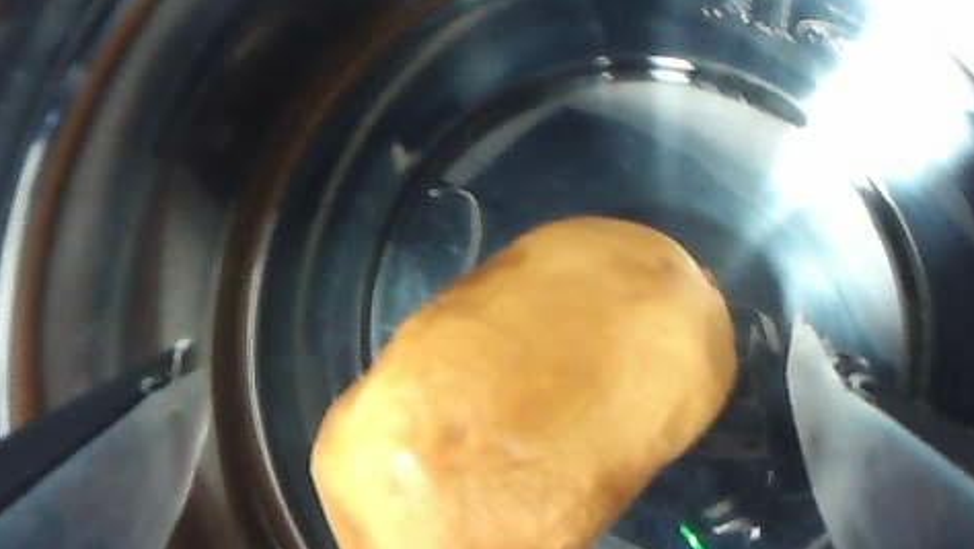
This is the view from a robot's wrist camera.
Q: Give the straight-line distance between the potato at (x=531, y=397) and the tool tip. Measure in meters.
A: About 0.029 m.
